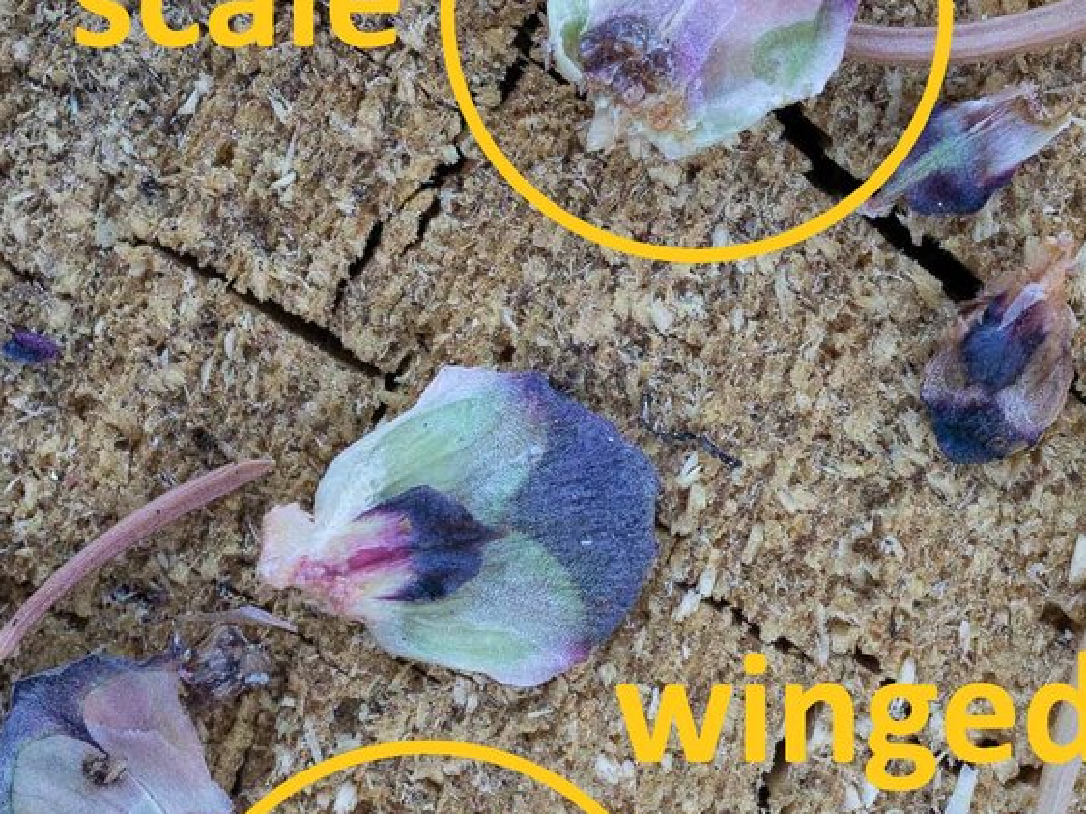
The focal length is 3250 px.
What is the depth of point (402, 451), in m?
0.158
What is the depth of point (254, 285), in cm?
16.0
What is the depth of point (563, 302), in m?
0.160
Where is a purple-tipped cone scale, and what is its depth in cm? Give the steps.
Position in the image: (478, 530)
Edges: (261, 550), (656, 507)
Apparent size = sqrt((656 - 261)**2 + (550 - 507)**2) = 397 px
True size ~ 1.9 cm
Distance = focal length * true size / apparent size = 3250 * 1.9 / 397 = 15.6 cm
